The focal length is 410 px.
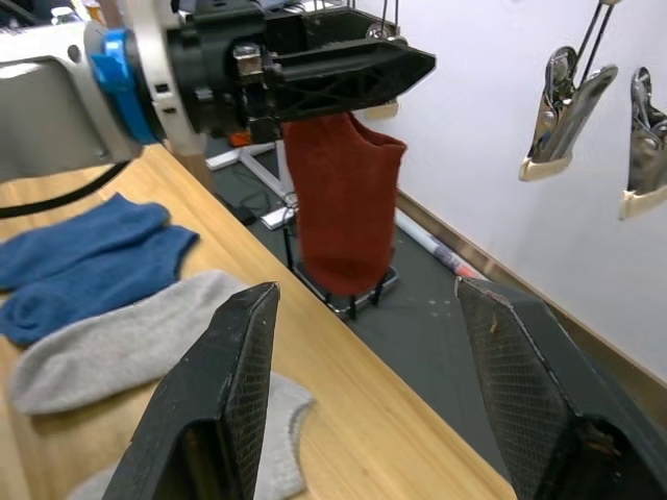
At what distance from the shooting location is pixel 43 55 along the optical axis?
162 millimetres

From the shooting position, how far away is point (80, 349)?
0.342 meters

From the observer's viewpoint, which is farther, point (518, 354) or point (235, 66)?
point (235, 66)

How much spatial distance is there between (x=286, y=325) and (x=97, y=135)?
232mm

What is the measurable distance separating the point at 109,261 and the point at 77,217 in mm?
104

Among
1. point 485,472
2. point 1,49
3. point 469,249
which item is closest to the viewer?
point 1,49

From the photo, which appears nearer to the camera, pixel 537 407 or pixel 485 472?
pixel 537 407

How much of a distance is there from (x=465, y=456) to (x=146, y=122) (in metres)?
0.296

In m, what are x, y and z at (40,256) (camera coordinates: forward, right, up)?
(0.419, -0.306, -0.006)

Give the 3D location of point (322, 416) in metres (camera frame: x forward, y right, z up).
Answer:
(0.315, -0.009, -0.128)

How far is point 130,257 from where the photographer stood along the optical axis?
1.396ft

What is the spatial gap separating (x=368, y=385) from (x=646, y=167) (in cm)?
24.1

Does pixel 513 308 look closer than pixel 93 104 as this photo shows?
Yes

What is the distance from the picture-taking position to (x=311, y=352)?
1.164 feet

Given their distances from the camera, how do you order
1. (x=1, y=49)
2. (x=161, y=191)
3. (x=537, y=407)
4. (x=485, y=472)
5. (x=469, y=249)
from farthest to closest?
1. (x=469, y=249)
2. (x=161, y=191)
3. (x=485, y=472)
4. (x=1, y=49)
5. (x=537, y=407)

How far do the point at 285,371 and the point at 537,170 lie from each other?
0.797 ft

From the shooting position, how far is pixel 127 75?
0.562 ft

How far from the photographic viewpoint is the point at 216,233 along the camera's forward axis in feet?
1.504

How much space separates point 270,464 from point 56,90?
25.8cm

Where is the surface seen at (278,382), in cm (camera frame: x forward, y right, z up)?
(33.0, -4.5, -10.7)

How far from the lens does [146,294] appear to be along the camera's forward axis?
392mm

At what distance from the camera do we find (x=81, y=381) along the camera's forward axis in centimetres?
32.4

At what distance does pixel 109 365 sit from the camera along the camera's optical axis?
0.335 metres
